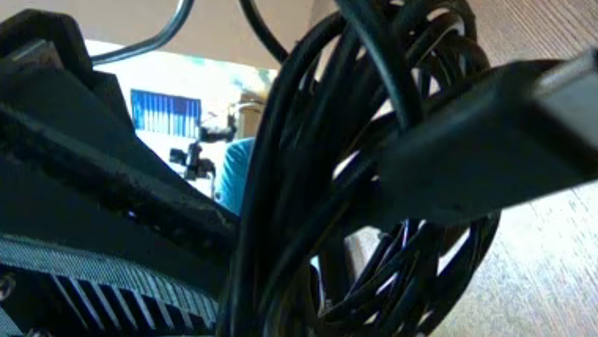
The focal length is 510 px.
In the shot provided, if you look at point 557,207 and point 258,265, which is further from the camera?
point 557,207

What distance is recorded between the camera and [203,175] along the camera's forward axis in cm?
232.6

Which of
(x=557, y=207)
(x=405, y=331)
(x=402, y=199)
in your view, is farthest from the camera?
(x=557, y=207)

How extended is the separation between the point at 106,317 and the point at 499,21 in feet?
0.775

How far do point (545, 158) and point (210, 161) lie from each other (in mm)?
2378

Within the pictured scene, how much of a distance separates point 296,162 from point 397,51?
2.5 centimetres

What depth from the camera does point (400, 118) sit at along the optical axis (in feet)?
0.270

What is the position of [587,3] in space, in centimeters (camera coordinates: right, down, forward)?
(11.6, -6.6, 19.9)

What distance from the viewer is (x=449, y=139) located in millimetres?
73

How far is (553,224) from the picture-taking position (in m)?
0.205

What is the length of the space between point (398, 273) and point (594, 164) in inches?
1.84

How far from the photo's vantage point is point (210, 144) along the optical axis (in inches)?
100.54

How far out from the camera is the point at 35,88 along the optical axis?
0.387 ft

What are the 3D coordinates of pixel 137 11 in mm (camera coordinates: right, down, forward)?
(-246, -239, 799)

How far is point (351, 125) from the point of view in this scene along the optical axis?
0.088 metres

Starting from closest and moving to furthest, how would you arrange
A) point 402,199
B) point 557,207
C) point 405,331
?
point 402,199
point 405,331
point 557,207

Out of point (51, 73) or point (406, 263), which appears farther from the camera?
point (51, 73)

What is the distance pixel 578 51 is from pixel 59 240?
7.88 inches

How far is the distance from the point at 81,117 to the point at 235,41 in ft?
2.504

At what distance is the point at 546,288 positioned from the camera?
204 mm

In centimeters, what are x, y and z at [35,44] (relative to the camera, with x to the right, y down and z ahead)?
(-7.1, -3.4, 14.3)

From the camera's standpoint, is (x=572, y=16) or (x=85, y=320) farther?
(x=572, y=16)

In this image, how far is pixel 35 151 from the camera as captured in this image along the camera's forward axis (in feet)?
0.366
